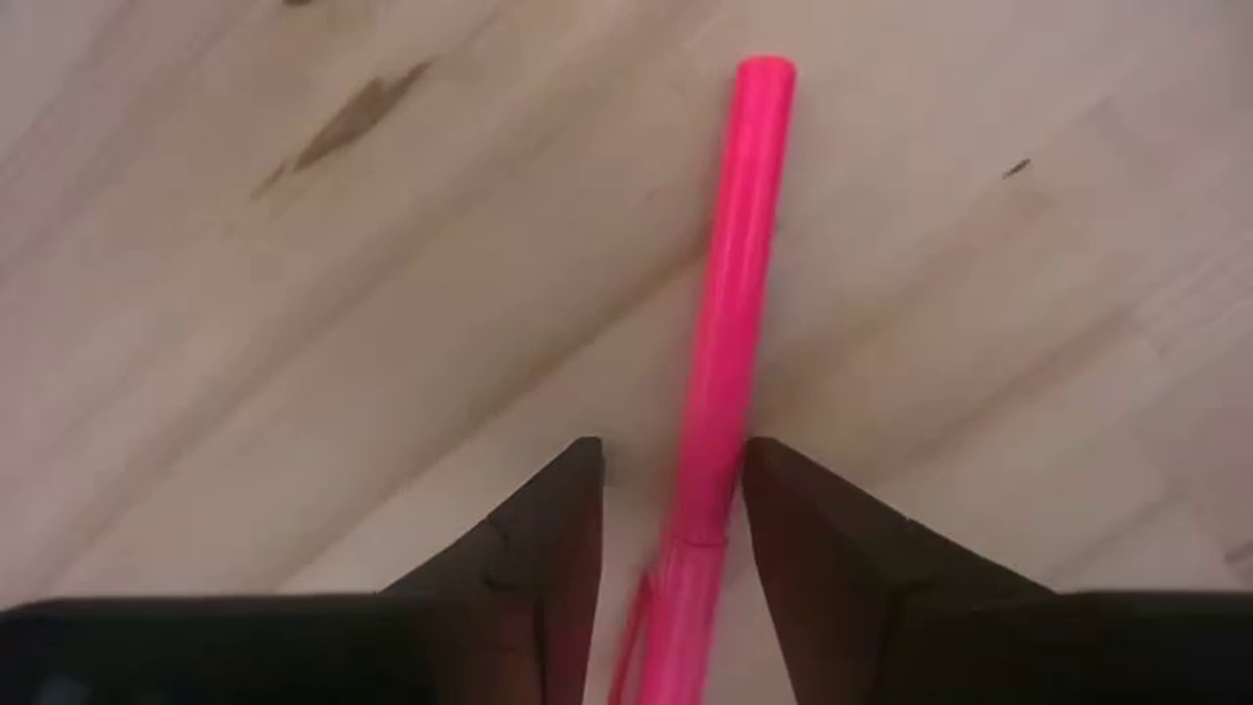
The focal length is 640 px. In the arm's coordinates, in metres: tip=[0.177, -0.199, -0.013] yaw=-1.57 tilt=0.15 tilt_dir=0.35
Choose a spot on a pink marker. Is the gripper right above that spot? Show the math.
Pink marker: at (727, 312)
Spot straight below the gripper: (682, 464)
Gap right in the image ≈ 0.006 m
Gap up in the image ≈ 0.027 m
Image right, in the arm's axes = (cos(yaw), sin(yaw)) = (cos(-1.57), sin(-1.57)) = (0.001, -1.000)
Image up, in the arm's axes = (-sin(yaw), cos(yaw)) = (1.000, 0.001)
Move = gap right * image right + gap up * image up = 0.006 * (0.001, -1.000) + 0.027 * (1.000, 0.001) = (0.027, -0.006) m
Goal = tip + move = (0.177, -0.199) + (0.027, -0.006) = (0.204, -0.205) m
Length of the move = sqrt(0.027^2 + (-0.006)^2) = 0.028 m
Lined up (within 0.02 m)? 0.028 >= 0.02, so no
